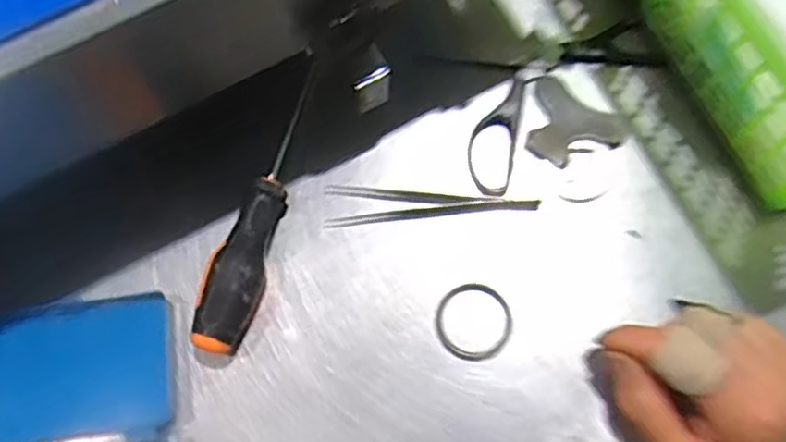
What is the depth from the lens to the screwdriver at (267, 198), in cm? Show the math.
Edges: (315, 62), (208, 352)
Physical size across the line of sight: about 17.3 cm
Size in pixels = sqrt((315 - 208)^2 + (352 - 62)^2) = 309 px
Focal length: about 710 px
Depth = focal length * physical size / size in pixels = 710 * 17.3 / 309 = 39.8 cm
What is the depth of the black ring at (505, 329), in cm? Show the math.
Edges: (433, 322), (513, 322)
Physical size across the line of sight: about 4.3 cm
Size in pixels = 513 - 433 = 80 px
Depth = focal length * physical size / size in pixels = 710 * 4.3 / 80 = 38.2 cm
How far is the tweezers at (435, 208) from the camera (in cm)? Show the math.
Edges: (325, 226), (540, 201)
Physical size across the line of sight: about 12.3 cm
Size in pixels = sqrt((540 - 325)^2 + (226 - 201)^2) = 216 px
Depth = focal length * physical size / size in pixels = 710 * 12.3 / 216 = 40.4 cm
